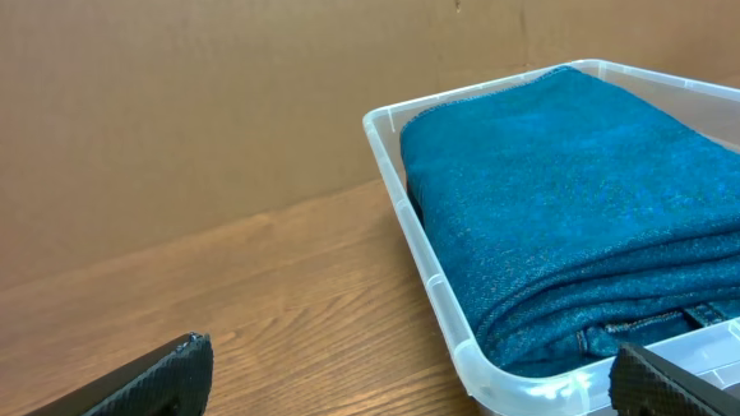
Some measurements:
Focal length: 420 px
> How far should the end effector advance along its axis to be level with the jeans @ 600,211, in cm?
13.5 centimetres
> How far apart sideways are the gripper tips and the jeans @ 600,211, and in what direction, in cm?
Right 10.6 centimetres
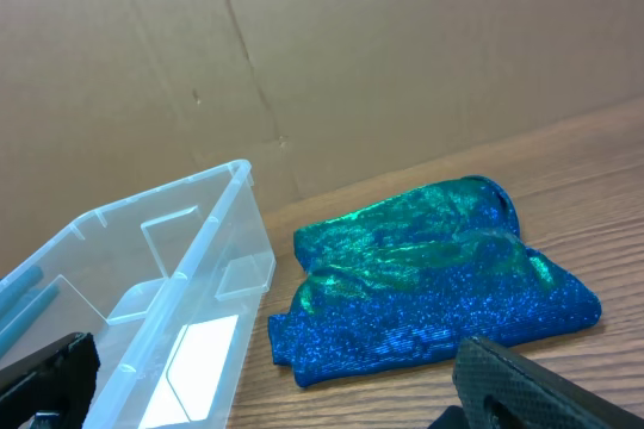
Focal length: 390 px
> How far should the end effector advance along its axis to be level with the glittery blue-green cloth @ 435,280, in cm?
20.1 centimetres
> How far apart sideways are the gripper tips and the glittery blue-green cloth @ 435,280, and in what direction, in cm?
Right 13.3 centimetres
